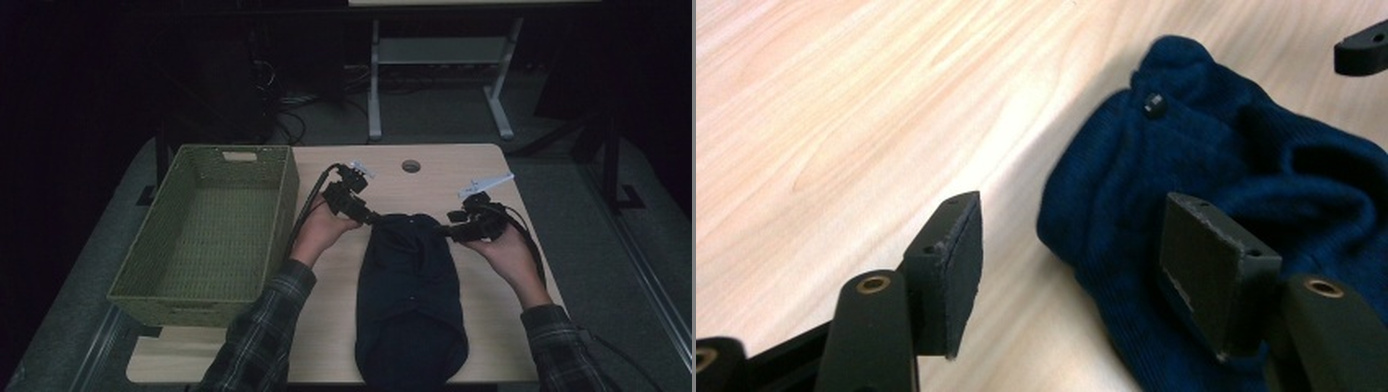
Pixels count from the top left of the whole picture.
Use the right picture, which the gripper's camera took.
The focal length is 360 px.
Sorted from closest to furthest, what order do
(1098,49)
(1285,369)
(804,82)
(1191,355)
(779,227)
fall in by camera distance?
(1285,369) < (1191,355) < (779,227) < (804,82) < (1098,49)

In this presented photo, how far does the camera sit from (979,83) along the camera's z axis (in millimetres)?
206

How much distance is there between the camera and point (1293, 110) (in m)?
0.23

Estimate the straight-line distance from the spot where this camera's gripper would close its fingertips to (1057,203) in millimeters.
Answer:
40

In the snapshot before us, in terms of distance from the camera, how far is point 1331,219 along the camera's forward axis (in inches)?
5.11

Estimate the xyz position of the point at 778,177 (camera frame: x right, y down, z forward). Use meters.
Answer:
(-0.132, -0.010, 0.176)

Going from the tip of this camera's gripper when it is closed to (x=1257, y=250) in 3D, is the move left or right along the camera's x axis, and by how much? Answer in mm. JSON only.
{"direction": "right", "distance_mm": 32}

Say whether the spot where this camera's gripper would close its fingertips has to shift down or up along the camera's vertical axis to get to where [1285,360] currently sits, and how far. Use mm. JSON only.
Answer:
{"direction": "down", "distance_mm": 22}

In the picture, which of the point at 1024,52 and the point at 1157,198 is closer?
the point at 1157,198

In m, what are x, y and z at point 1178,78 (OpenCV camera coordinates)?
(0.069, -0.060, 0.180)

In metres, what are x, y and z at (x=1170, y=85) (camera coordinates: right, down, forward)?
(0.064, -0.056, 0.177)

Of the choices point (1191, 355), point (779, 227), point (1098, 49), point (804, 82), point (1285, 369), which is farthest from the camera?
point (1098, 49)

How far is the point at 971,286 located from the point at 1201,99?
159 millimetres

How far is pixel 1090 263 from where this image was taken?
0.498ft

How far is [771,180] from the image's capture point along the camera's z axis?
17.5 cm

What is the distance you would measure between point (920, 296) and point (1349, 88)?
1.010 ft

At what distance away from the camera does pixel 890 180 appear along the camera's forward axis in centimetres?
18.2

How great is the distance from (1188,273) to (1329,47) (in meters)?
0.27

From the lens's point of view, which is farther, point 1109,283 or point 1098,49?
point 1098,49

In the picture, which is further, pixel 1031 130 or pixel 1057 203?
pixel 1031 130

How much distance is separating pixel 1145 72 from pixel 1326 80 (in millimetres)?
161

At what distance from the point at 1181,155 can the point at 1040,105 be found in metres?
0.08

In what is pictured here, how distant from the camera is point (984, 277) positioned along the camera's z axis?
17.2cm

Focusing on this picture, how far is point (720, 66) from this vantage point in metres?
0.19

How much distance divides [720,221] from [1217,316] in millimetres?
211

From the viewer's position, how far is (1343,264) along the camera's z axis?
0.12 metres

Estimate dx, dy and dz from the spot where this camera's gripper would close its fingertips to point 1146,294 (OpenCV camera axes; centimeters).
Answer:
(3.5, 3.4, 3.7)
